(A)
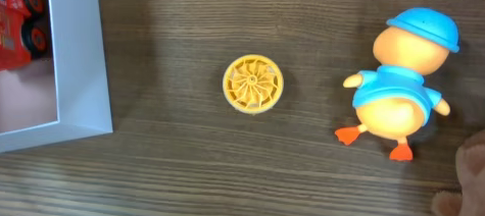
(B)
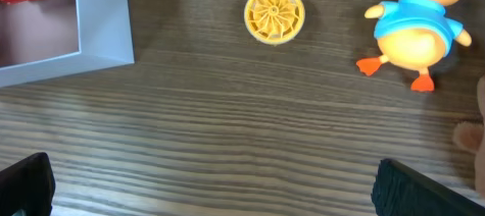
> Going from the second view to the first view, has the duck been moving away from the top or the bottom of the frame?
the top
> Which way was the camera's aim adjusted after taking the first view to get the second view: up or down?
down
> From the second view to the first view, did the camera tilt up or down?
up
